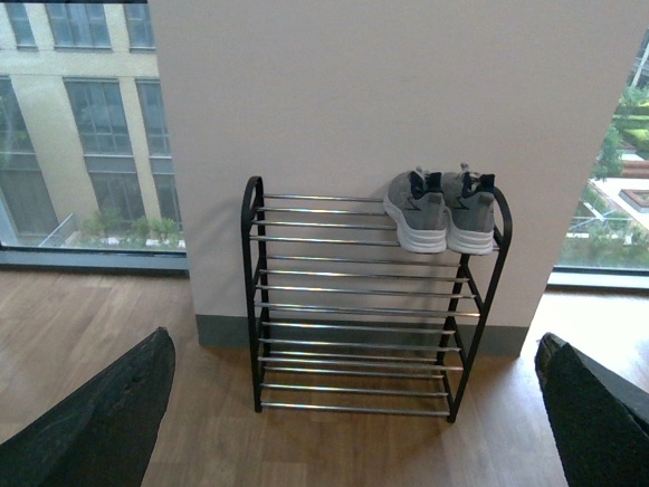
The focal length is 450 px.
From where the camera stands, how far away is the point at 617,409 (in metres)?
0.076

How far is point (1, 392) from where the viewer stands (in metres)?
1.034

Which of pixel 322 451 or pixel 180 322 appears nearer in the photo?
pixel 322 451

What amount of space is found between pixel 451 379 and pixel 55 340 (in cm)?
104.1

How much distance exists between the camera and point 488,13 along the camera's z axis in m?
0.710

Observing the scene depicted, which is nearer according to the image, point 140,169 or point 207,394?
point 207,394

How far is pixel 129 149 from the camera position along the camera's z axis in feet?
4.303

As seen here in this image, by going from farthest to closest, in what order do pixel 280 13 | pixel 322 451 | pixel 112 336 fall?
pixel 112 336 > pixel 322 451 > pixel 280 13

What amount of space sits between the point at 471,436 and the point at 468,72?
72.5cm

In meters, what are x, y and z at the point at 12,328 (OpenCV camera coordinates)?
(-0.871, 0.239, 1.204)

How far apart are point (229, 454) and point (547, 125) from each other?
88.8cm

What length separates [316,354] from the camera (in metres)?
1.109

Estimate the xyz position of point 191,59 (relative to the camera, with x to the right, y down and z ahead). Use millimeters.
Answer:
(-230, -317, 764)

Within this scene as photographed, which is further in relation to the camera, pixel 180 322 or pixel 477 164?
pixel 180 322

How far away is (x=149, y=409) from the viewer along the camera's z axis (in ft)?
0.281

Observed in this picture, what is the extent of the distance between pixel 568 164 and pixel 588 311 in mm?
650

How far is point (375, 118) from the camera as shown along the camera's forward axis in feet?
2.659

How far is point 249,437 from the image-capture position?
0.939m

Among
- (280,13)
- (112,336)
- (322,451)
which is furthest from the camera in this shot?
(112,336)

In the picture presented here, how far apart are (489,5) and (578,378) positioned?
764 millimetres

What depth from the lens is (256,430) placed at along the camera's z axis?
951 mm

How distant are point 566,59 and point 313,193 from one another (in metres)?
0.495

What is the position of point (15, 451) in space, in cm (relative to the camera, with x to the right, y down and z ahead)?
(-4.5, 3.0, 6.2)
